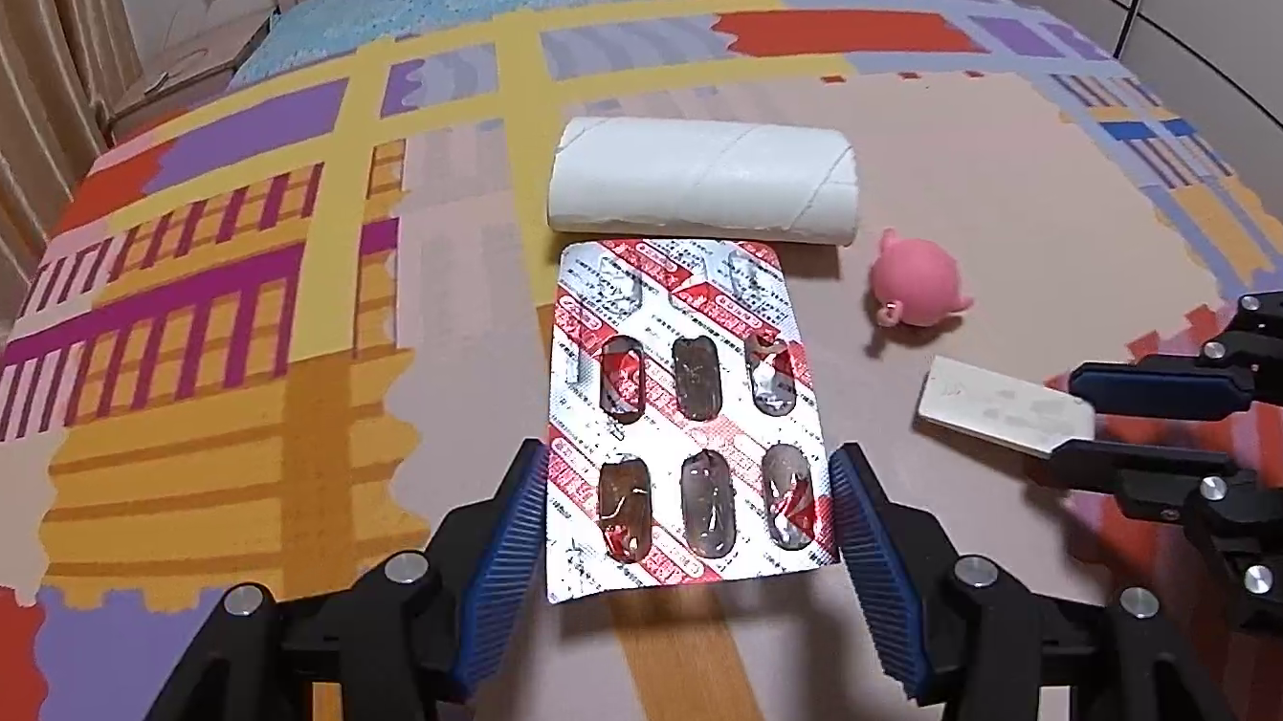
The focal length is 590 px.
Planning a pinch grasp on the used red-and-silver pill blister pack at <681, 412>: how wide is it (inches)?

around 2.3 in

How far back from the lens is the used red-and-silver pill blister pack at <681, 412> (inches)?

around 4.8 in

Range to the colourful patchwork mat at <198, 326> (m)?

around 0.166 m

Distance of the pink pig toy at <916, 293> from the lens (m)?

around 0.169 m

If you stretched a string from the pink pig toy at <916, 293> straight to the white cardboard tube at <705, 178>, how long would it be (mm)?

around 73 mm

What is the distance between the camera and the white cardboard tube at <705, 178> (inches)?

around 6.9 in

